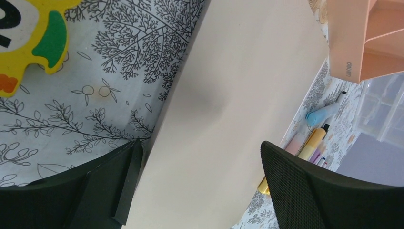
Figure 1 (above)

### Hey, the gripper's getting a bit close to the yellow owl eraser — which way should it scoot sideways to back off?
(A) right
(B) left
A

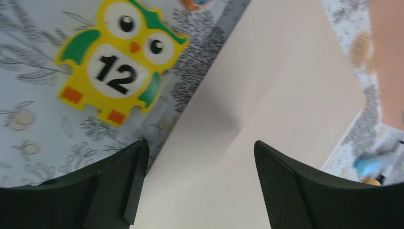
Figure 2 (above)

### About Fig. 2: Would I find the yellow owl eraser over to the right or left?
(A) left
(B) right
A

